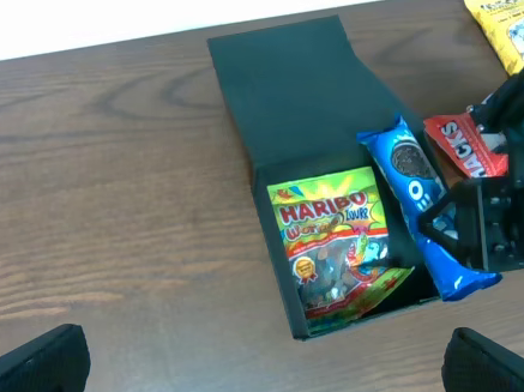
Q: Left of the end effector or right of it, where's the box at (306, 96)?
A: That's right.
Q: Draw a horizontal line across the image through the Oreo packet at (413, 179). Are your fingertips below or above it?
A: In the image, the fingertips are below the Oreo packet at (413, 179).
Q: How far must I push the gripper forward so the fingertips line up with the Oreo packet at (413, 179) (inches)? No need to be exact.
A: Approximately 11 in.
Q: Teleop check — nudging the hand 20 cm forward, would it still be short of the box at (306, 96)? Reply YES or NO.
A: YES
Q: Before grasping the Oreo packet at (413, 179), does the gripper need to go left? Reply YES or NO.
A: NO
